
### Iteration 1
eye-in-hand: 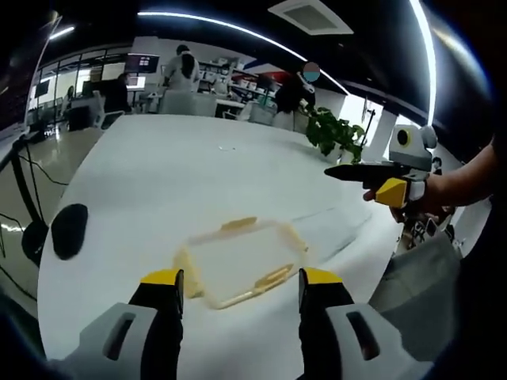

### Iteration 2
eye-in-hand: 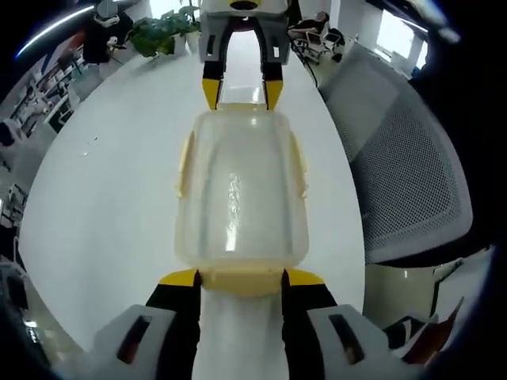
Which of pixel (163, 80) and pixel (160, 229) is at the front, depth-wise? Pixel (160, 229).
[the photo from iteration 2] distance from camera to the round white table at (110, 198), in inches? Depth: 8.8 inches.
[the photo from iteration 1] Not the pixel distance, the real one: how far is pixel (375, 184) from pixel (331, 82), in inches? Around 255.9 inches.
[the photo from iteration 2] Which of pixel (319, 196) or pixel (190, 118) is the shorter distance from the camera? Pretty sure it's pixel (319, 196).
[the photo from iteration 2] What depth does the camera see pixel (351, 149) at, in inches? It's 11.1 inches away.
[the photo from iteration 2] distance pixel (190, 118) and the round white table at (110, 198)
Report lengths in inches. Best guess: 8.5 inches.
